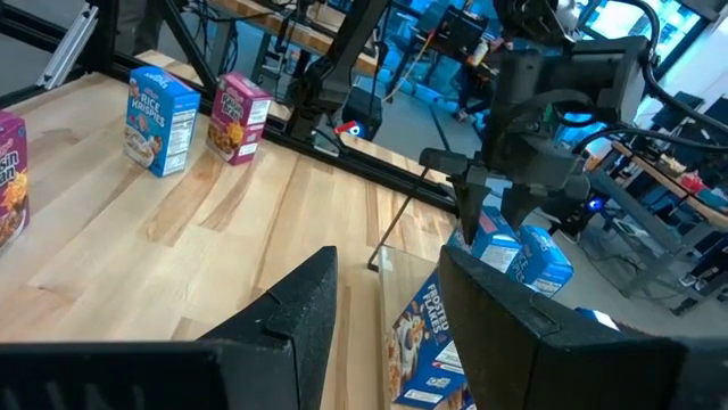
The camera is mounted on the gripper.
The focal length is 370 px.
What depth would a depth sensor at the camera report for the surface at (666, 229), in cm? A rough figure will do.

Depth: 287 centimetres.

What distance separates the surface at (190, 380) from the camera, in cm? A rough figure will do.

It's roughly 4 centimetres from the lens.

i need the depth for the surface at (564, 193)
Report lengths in cm. A rough figure will do.

Roughly 40 centimetres.

Which one is more in the foreground, the surface at (630, 165) or the surface at (547, 344)?

The surface at (547, 344), it seems.

If you stretched a string from the surface at (630, 165) straight to the surface at (564, 193), how long would it be, in cm? A rough figure will do.

Somewhere around 385 centimetres.

Give me the depth of the surface at (412, 64). Report lengths in cm. A rough figure will do.

It's 391 centimetres away.

